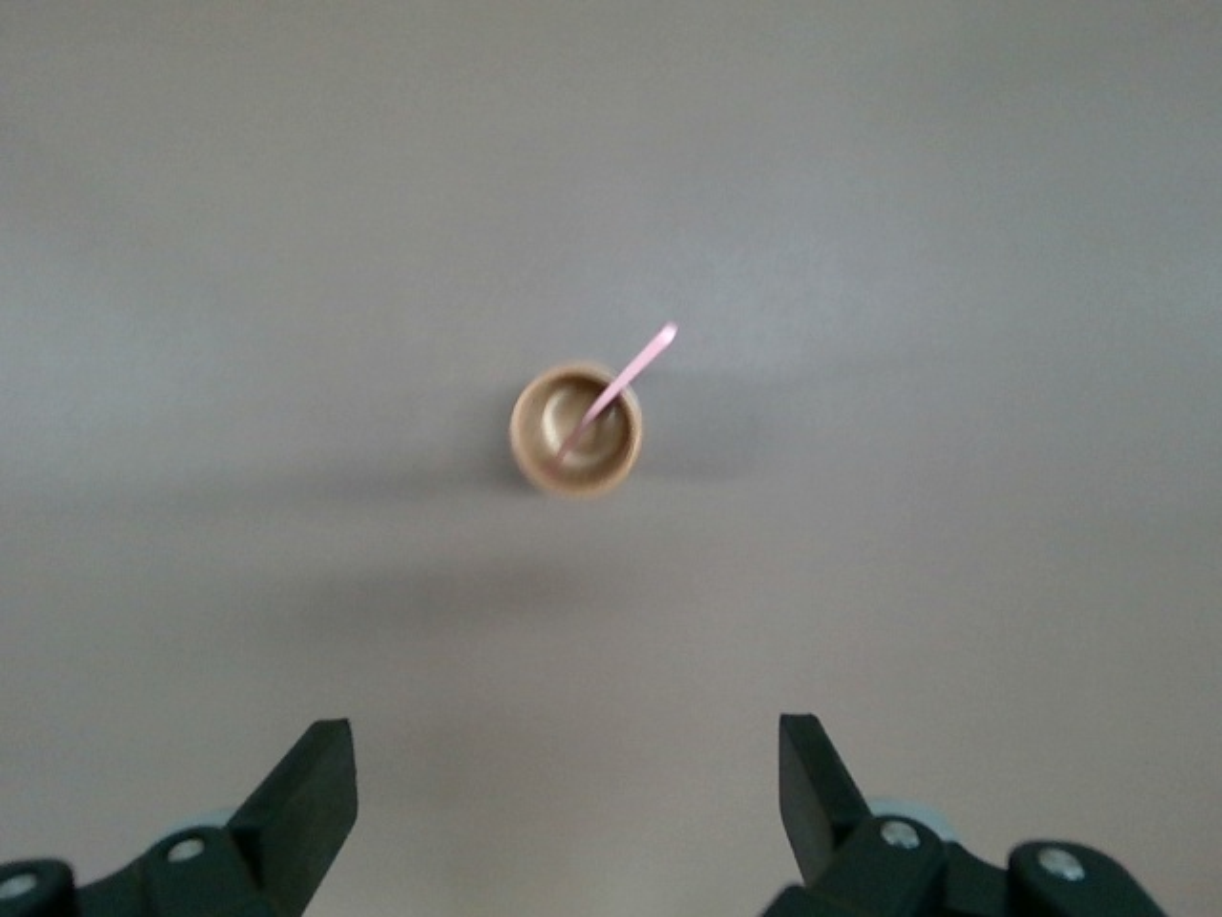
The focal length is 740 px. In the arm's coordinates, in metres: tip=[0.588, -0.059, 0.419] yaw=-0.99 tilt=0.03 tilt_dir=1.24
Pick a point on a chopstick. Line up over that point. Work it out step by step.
Chopstick: at (619, 384)
Where the gripper would land: (607, 487)
Gap right in the image ≈ 0.012 m
Gap up in the image ≈ 0.078 m
Image right, in the arm's axes = (cos(yaw), sin(yaw)) = (cos(-0.99), sin(-0.99)) = (0.549, -0.836)
Image up, in the arm's axes = (-sin(yaw), cos(yaw)) = (0.836, 0.549)
Move = gap right × image right + gap up × image up = 0.012 × (0.549, -0.836) + 0.078 × (0.836, 0.549) = (0.072, 0.033) m
New position = tip + move = (0.588, -0.059) + (0.072, 0.033) = (0.660, -0.026) m
Distance to move = √(0.072² + 0.033²) = 0.079 m
Already lined up (within 0.02 m)? 0.079 ≥ 0.02, so no
